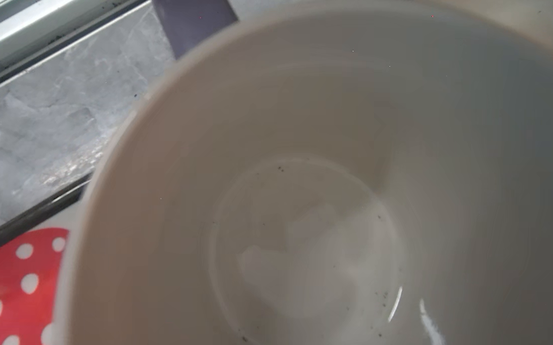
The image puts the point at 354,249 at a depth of 13.1 cm.
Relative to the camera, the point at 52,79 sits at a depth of 13.8 cm.
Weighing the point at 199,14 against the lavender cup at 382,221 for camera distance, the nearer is the point at 199,14.
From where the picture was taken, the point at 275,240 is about 12.9 cm away.
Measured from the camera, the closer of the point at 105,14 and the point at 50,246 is the point at 50,246.
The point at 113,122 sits 13.8 cm from the camera.
